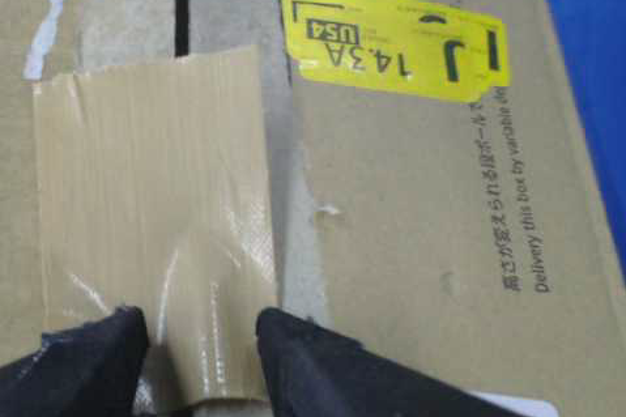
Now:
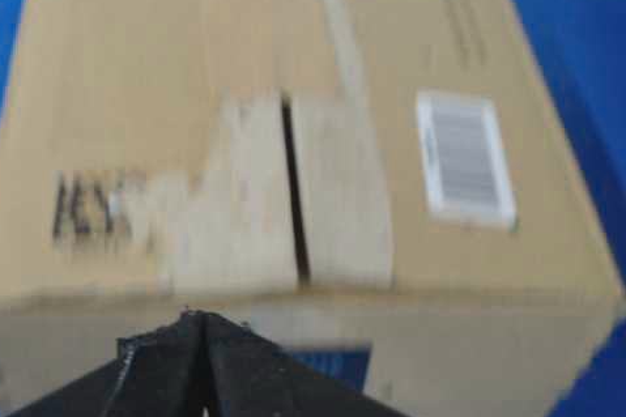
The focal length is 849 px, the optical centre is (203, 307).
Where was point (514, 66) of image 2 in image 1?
[587, 305]
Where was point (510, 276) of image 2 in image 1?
out of view
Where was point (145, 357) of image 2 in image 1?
on the gripper
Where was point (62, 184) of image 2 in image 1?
out of view
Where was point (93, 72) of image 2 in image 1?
out of view
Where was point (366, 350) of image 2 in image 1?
out of view
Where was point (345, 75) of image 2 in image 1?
hidden
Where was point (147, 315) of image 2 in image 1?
out of view
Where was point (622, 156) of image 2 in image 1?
out of view
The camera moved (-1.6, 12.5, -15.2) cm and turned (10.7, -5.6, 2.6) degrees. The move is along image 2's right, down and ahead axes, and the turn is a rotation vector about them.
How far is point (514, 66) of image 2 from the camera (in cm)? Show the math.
In image 1: (587, 305)
Lens distortion: small
With the camera's turn undone = (587, 305) rotated by (-10.7, 5.6, -2.6) degrees = (702, 449)
Shift in y = 449 − 66 = 383 px
Pixels from centre = 449 − 307 = 142 px
Depth = (focal length × move down − pixels from centre × move ahead) ÷ shift = (849 × 12.5 − 142 × (-15.2)) ÷ 383 = (10612.5 − (-2158.4)) ÷ 383 = 12770.9 ÷ 383 = 33.3 cm
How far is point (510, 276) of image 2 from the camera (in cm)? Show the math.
In image 1: out of view, so can't triangulate
Estimated depth ≈ 26.7 cm
